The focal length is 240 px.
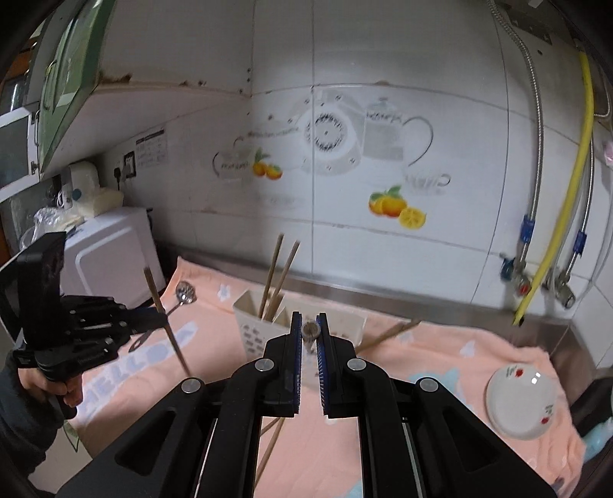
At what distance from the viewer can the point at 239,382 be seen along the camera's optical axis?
0.068m

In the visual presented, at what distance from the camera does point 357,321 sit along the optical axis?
1.083ft

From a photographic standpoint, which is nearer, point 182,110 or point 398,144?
point 398,144

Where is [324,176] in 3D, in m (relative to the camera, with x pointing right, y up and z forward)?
(0.032, 0.144, 0.386)

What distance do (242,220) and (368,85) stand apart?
36.4 cm

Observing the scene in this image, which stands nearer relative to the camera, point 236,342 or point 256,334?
point 256,334

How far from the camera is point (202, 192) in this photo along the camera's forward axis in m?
0.502

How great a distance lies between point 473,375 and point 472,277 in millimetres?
199

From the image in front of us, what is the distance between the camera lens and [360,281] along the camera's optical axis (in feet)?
1.467

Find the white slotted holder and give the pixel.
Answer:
(252, 326)

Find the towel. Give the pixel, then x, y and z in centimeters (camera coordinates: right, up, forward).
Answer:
(440, 356), at (27.3, -19.4, 39.4)

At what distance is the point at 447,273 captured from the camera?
370 millimetres

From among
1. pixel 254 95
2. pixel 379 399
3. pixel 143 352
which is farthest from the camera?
pixel 143 352

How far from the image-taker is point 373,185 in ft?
1.185

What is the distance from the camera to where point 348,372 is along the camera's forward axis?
7.5 cm

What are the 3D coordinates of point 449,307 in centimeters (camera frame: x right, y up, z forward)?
(26.3, -8.5, 37.0)

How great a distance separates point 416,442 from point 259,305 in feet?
1.137

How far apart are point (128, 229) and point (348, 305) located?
54.6 cm

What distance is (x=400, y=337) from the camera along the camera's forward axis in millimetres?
425
